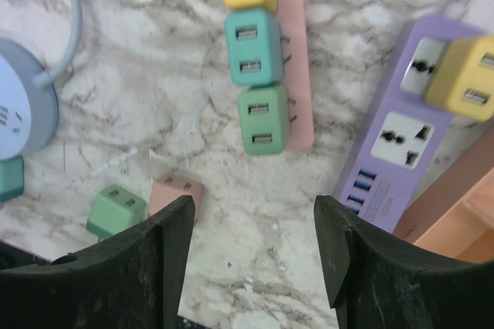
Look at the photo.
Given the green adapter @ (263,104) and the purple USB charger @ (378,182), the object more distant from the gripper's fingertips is the purple USB charger.
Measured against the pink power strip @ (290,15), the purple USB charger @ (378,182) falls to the right in the image.
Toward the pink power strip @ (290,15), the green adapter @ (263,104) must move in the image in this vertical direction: up.
